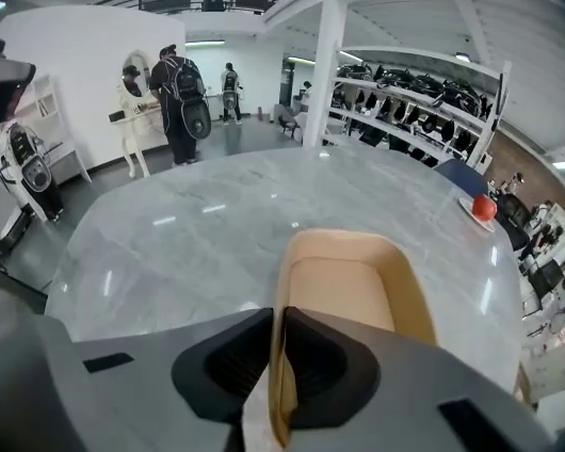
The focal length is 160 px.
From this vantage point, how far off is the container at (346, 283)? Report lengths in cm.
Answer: 14.7 centimeters
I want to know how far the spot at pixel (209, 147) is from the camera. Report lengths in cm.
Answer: 253.1 centimeters
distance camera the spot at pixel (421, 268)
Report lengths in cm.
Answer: 17.7 centimeters
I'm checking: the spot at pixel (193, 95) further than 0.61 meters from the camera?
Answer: yes
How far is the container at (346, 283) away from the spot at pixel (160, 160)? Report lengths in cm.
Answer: 295.5 centimeters
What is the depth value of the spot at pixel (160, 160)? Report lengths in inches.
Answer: 81.7 inches
